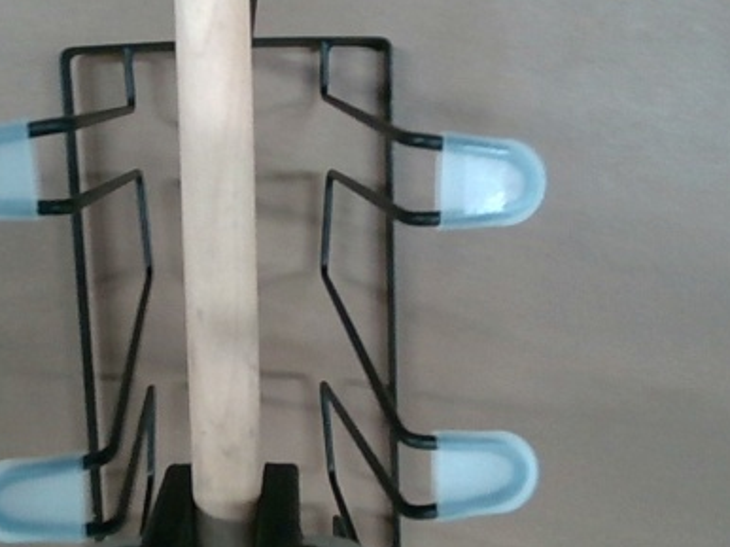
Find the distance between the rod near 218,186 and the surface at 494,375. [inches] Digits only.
8.7
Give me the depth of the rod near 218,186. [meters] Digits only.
0.135
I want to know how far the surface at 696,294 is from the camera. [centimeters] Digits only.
33.6
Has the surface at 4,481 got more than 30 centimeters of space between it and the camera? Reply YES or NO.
NO.
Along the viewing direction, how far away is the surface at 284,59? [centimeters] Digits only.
29.4
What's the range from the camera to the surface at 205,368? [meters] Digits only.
0.141
